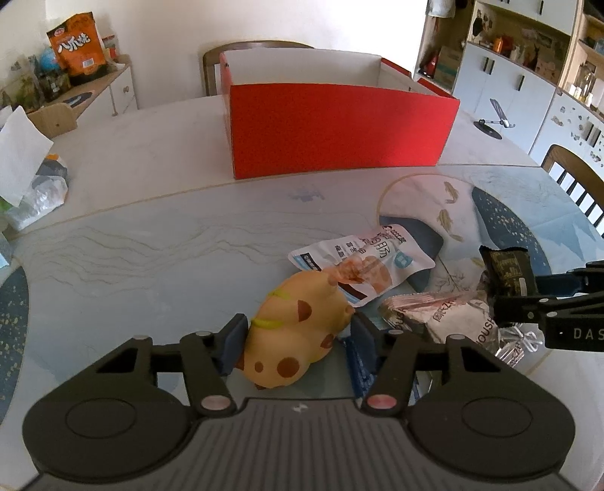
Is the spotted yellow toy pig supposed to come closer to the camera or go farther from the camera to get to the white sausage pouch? Farther.
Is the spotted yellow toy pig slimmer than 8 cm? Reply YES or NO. YES.
